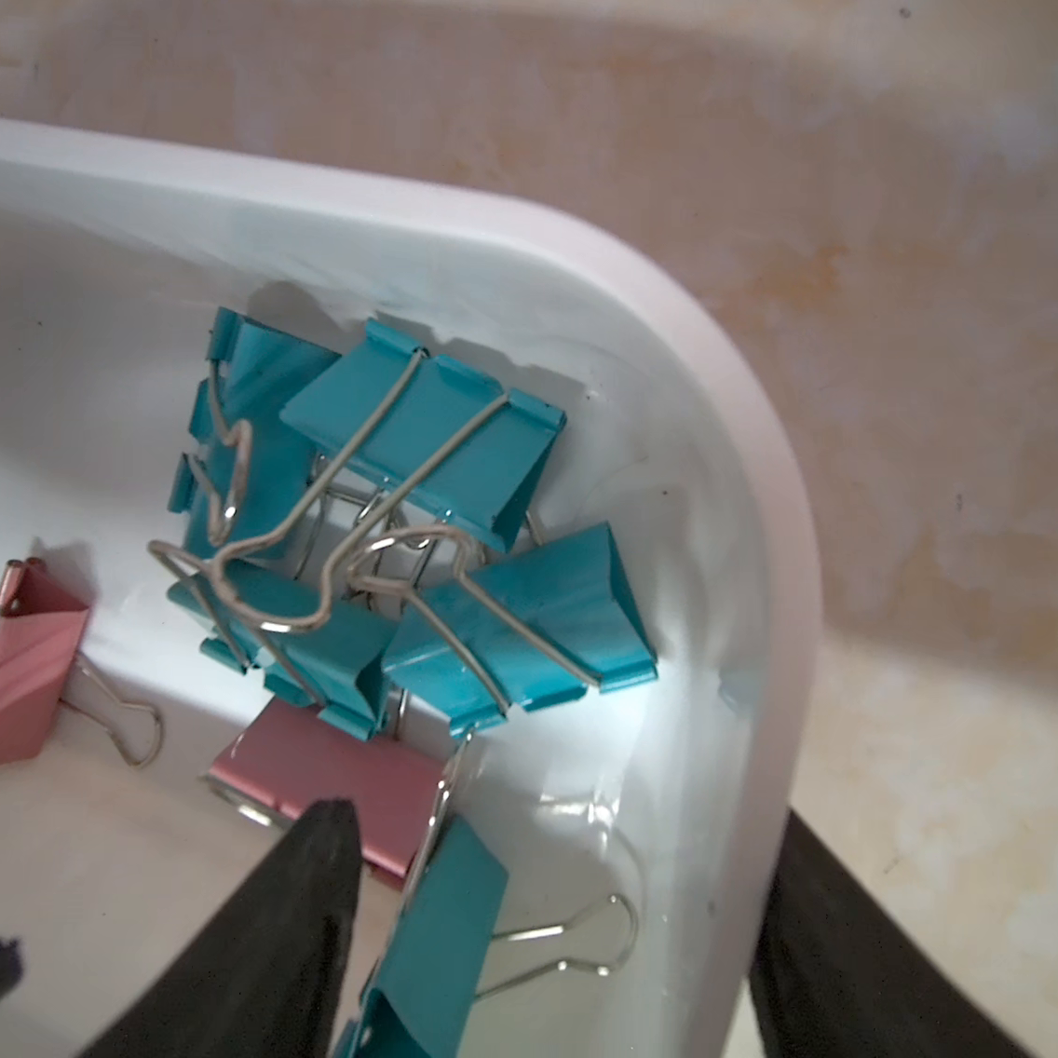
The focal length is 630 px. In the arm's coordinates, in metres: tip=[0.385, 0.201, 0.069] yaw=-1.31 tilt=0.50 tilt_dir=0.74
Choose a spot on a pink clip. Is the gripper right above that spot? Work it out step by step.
Pink clip: pixel (291, 765)
Going straight down, the gripper lands at: (590, 710)
Gap right in the image: about -0.072 m
Gap up in the image: about -0.013 m
Image right, in the arm's axes = (cos(yaw), sin(yaw)) = (cos(-1.31), sin(-1.31)) = (0.258, -0.966)
Image up, in the arm's axes = (-sin(yaw), cos(yaw)) = (0.966, 0.258)
Move = gap right * image right + gap up * image up = -0.072 * (0.258, -0.966) + (-0.013) * (0.966, 0.258) = (-0.031, 0.066) m
New position = tip + move = (0.385, 0.201) + (-0.031, 0.066) = (0.354, 0.267) m
Length of the move = sqrt((-0.031)^2 + 0.066^2) = 0.073 m
Lined up (within 0.02 m)? 0.073 >= 0.02, so no
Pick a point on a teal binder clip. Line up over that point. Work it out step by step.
Teal binder clip: pixel (533, 629)
Going straight down, the gripper lands at: (590, 710)
Gap right in the image: about -0.011 m
Gap up in the image: about 0.022 m
Image right, in the arm's axes = (cos(yaw), sin(yaw)) = (cos(-1.31), sin(-1.31)) = (0.258, -0.966)
Image up, in the arm's axes = (-sin(yaw), cos(yaw)) = (0.966, 0.258)
Move = gap right * image right + gap up * image up = -0.011 * (0.258, -0.966) + 0.022 * (0.966, 0.258) = (0.018, 0.016) m
New position = tip + move = (0.385, 0.201) + (0.018, 0.016) = (0.403, 0.217) m
Length of the move = sqrt(0.018^2 + 0.016^2) = 0.024 m
Lined up to begin with (within 0.02 m)? 0.024 >= 0.02, so no
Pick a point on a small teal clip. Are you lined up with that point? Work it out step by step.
Small teal clip: pixel (477, 489)
Going straight down, the gripper lands at: (590, 710)
Gap right in the image: about -0.024 m
Gap up in the image: about 0.051 m
Image right, in the arm's axes = (cos(yaw), sin(yaw)) = (cos(-1.31), sin(-1.31)) = (0.258, -0.966)
Image up, in the arm's axes = (-sin(yaw), cos(yaw)) = (0.966, 0.258)
Move = gap right * image right + gap up * image up = -0.024 * (0.258, -0.966) + 0.051 * (0.966, 0.258) = (0.043, 0.036) m
New position = tip + move = (0.385, 0.201) + (0.043, 0.036) = (0.428, 0.237) m
Length of the move = sqrt(0.043^2 + 0.036^2) = 0.056 m
Lined up (within 0.02 m)? 0.056 >= 0.02, so no
